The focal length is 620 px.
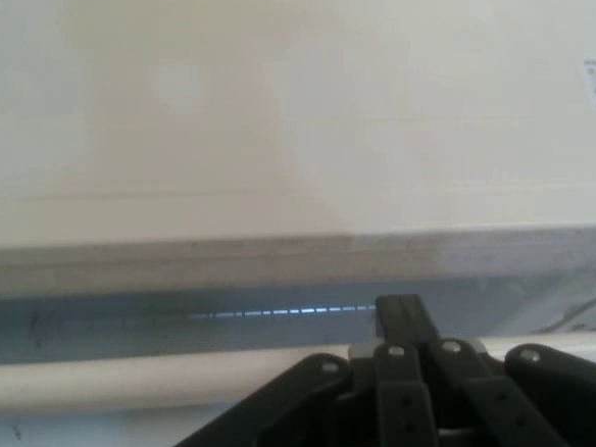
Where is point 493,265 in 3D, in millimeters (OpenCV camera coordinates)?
(86, 19, 275)

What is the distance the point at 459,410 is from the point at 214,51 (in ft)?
0.650

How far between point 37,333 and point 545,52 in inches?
16.74

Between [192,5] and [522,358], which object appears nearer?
[522,358]

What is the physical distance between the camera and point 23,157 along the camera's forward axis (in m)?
0.241

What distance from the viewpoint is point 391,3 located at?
291 millimetres

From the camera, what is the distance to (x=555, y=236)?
0.261 m

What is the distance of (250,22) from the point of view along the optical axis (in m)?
0.278

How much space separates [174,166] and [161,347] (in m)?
0.299

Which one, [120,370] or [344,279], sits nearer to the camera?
[120,370]

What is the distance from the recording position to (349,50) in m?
0.278

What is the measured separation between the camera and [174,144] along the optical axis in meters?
0.250

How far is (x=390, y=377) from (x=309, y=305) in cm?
41.3

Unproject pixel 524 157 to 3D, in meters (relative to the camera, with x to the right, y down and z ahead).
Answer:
(0.096, -0.028, 0.265)

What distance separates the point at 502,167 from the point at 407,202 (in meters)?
0.045

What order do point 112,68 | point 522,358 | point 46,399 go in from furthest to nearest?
point 112,68
point 46,399
point 522,358

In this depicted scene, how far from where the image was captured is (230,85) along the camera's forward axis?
0.264 metres

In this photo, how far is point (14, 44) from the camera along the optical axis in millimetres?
261

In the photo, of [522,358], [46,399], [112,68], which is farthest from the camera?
[112,68]

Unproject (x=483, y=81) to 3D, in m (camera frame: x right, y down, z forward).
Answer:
(0.083, -0.064, 0.279)

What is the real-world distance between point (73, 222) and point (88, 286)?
34 mm

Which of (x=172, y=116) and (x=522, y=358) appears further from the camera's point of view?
(x=172, y=116)

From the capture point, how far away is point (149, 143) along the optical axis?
0.818 feet
